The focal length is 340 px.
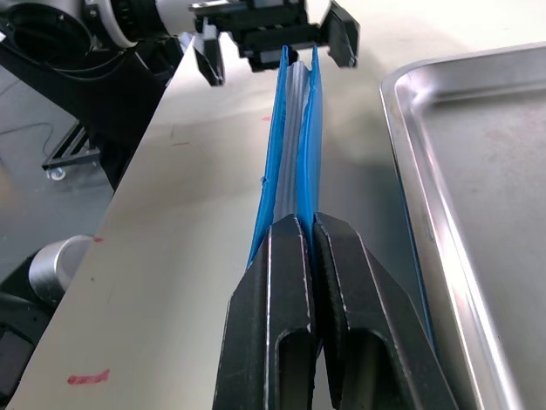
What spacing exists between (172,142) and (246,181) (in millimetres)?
107

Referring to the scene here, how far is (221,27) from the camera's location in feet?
0.784

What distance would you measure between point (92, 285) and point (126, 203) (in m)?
0.074

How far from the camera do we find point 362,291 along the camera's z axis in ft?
0.204

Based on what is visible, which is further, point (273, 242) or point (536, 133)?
point (536, 133)

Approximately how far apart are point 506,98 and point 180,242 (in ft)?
0.819

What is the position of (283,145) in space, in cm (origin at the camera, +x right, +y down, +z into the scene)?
(0.4, -2.3, 13.2)

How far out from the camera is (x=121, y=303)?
0.190 m

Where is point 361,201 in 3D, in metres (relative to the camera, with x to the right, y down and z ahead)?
(0.052, -0.002, 0.199)

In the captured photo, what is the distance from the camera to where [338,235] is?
7.5cm

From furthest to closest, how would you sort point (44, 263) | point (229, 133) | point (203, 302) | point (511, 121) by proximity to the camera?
point (44, 263), point (229, 133), point (511, 121), point (203, 302)

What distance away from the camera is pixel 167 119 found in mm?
348

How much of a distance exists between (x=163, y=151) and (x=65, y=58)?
12.7 cm

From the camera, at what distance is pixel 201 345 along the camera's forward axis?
0.531 ft

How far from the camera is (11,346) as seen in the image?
0.304 meters

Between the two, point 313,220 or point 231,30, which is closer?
point 313,220

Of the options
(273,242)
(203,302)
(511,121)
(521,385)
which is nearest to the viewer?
(273,242)

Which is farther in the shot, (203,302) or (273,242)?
(203,302)

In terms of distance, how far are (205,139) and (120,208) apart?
0.309 feet

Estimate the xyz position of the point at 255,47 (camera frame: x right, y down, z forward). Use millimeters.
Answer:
(-12, -115, 247)

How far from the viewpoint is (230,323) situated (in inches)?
2.40

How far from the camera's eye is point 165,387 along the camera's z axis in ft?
0.497

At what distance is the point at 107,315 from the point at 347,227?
0.531ft
